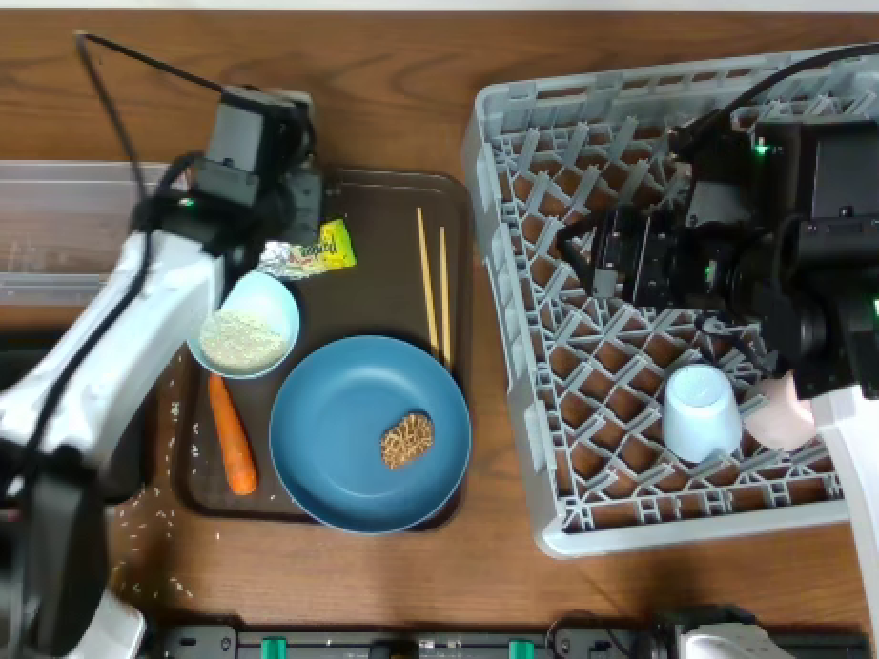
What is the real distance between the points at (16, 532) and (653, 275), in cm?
42.9
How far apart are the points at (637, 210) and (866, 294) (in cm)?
18.5
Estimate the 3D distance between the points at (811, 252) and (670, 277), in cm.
11.6
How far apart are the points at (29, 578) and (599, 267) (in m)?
0.406
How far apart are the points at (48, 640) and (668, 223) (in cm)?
45.5
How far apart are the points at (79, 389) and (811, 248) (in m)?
0.407
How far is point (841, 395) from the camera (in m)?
0.434
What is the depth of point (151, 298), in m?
0.530
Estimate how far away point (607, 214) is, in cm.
59.4
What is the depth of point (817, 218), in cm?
47.2
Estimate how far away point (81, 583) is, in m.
0.465
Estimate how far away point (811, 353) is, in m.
0.445
